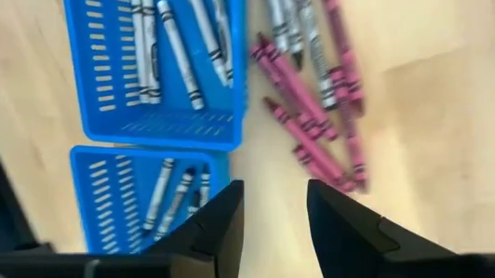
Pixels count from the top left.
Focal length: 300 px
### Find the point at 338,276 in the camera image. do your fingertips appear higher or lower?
Higher.

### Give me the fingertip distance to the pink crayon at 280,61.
12.2cm.

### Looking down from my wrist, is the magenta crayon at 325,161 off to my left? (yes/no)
No.

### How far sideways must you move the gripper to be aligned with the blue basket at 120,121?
Left by 10.6cm.

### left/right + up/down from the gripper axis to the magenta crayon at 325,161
Right by 4.3cm, then down by 3.5cm.

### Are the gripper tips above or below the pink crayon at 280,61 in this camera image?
Below.

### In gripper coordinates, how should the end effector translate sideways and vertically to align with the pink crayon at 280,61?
Right by 1.1cm, then up by 3.2cm.

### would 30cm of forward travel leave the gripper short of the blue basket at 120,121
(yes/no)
No.

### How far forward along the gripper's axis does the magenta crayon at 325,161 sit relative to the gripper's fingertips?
10.0cm.

